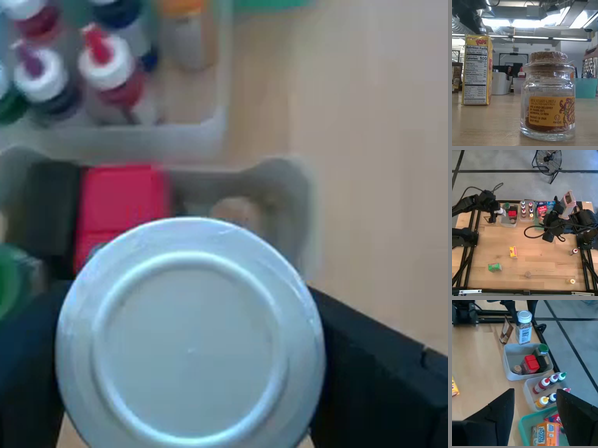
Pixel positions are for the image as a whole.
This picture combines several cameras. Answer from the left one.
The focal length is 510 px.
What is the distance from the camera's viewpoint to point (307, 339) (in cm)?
8.7

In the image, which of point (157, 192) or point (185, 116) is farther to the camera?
point (185, 116)

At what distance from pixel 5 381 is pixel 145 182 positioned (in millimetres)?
218

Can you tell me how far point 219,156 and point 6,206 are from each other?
0.15 m

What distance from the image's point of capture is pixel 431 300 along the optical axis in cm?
32.8

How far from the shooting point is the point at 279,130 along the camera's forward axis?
0.37 meters

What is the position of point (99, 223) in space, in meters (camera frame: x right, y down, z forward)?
(-0.068, 0.000, 0.269)

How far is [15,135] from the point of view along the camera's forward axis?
0.32 m

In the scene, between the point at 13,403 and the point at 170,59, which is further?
the point at 170,59

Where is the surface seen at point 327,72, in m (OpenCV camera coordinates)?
(0.071, -0.108, 0.376)

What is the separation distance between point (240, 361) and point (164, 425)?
16 mm

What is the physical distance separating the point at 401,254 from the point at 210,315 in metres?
0.28

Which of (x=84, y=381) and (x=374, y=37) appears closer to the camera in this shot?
(x=84, y=381)

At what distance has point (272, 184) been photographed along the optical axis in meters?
0.30

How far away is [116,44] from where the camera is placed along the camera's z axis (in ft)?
0.94

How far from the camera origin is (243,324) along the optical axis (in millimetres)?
85

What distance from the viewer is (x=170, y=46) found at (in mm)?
368
